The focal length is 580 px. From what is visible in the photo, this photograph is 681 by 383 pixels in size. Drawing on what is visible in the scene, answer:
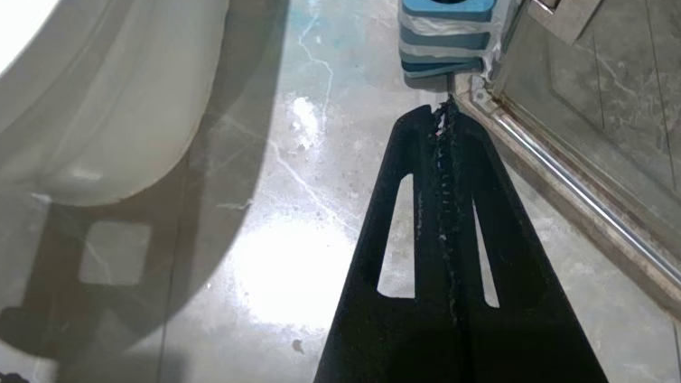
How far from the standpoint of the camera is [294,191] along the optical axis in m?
0.73

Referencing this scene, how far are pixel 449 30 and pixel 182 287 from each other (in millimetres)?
431

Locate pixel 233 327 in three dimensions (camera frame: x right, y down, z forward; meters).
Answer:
(-0.122, 0.156, 0.686)

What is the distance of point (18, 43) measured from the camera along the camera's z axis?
14.14 inches

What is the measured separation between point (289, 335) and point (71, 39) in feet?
1.34

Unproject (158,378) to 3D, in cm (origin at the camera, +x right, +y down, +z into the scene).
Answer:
(-20.2, 20.8, 67.3)

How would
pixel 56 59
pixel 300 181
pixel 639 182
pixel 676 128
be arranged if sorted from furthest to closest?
pixel 300 181 > pixel 639 182 > pixel 676 128 > pixel 56 59

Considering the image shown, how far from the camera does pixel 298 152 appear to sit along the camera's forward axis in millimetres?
747

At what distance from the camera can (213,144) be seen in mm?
754

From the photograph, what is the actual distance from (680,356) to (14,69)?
70.5 cm

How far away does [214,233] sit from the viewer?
2.367 ft

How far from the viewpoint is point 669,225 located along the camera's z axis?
2.033 feet

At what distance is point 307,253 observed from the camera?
70.9 cm

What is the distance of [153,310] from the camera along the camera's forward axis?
2.287 feet

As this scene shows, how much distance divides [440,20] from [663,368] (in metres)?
0.47

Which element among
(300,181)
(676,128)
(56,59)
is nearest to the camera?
(56,59)

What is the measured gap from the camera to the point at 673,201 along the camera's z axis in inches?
22.98

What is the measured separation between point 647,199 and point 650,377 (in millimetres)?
203

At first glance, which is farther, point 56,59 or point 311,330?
point 311,330

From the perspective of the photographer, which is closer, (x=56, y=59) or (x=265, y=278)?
(x=56, y=59)

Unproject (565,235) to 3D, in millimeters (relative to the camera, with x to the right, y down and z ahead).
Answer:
(280, 55, 707)

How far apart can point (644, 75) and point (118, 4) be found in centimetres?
43.5
